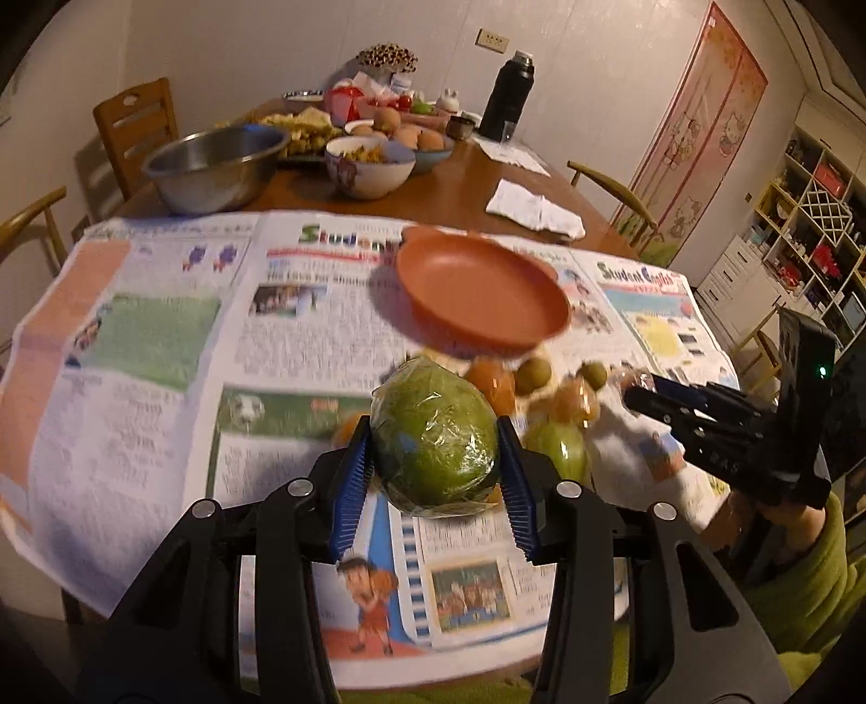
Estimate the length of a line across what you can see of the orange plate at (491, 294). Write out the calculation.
Actual size: about 15.1 cm
Opposite edges: (399, 251), (562, 330)
Apparent size = sqrt((562 - 399)^2 + (330 - 251)^2) = 181 px
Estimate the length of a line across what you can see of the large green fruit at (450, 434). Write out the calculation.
Actual size: about 4.0 cm
Opposite edges: (373, 440), (496, 432)
Apparent size = sqrt((496 - 373)^2 + (440 - 432)^2) = 123 px
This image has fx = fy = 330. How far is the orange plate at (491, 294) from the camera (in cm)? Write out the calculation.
Distance from the camera = focal length * actual size / apparent size = 330 * 15.1 / 181 = 27.5 cm
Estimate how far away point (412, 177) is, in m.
0.46
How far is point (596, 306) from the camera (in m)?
0.35
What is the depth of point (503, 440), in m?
0.10
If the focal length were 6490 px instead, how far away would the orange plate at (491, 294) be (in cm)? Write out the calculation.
Distance from the camera = focal length * actual size / apparent size = 6490 * 15.1 / 181 = 541.4 cm
